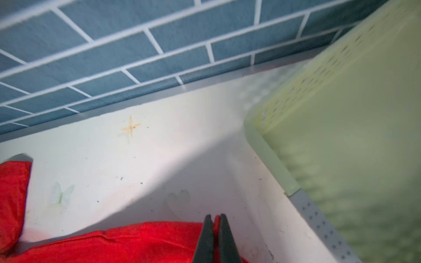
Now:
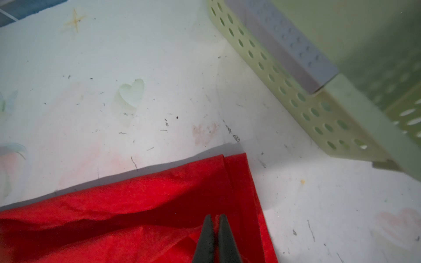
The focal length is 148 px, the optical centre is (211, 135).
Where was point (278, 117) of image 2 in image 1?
[320, 249]
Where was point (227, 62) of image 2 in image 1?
[267, 185]
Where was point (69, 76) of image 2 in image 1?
[121, 178]
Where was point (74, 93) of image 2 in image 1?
[125, 195]
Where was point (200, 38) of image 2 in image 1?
[241, 158]
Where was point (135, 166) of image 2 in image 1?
out of view
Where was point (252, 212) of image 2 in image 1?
out of view
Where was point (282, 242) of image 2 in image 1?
out of view
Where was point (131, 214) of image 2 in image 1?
out of view
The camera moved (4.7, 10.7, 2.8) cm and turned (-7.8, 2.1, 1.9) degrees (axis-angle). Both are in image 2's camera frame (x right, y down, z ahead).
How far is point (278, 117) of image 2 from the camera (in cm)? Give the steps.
Same point in image 1: (320, 249)
Lens distortion: small, but non-square pixels can throw off triangulation
Depth by eye: about 15.3 cm
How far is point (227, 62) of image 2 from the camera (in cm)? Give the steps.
Same point in image 1: (267, 185)
Lens distortion: small, but non-square pixels can throw off triangulation
Depth by eye: about 16.7 cm
